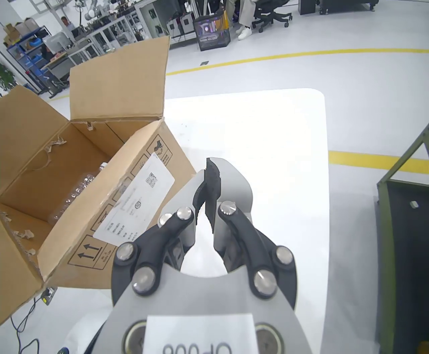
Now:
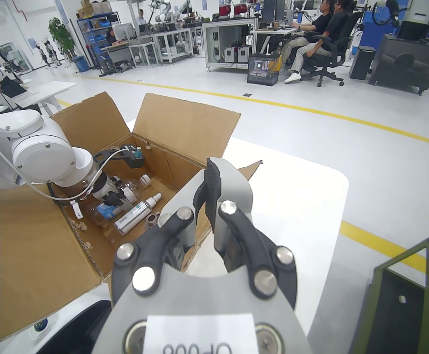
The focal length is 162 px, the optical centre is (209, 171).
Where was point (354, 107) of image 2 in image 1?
[313, 41]
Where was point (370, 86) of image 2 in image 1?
[322, 17]
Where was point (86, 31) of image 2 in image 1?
[20, 57]
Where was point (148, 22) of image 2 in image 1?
[80, 25]
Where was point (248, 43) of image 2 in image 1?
[188, 10]
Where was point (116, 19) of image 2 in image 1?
[46, 33]
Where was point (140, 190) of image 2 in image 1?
hidden
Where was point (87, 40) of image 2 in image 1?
[24, 65]
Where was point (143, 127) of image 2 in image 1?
[78, 109]
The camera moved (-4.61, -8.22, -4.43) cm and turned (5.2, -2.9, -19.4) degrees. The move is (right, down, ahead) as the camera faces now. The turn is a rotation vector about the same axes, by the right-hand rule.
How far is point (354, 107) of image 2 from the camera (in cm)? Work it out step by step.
Match in image 1: (313, 41)
Lens distortion: too large to triangulate
Estimated depth ≈ 184.0 cm
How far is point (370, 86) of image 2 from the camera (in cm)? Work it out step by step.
Match in image 1: (322, 17)
Lens distortion: too large to triangulate
Estimated depth ≈ 219.5 cm
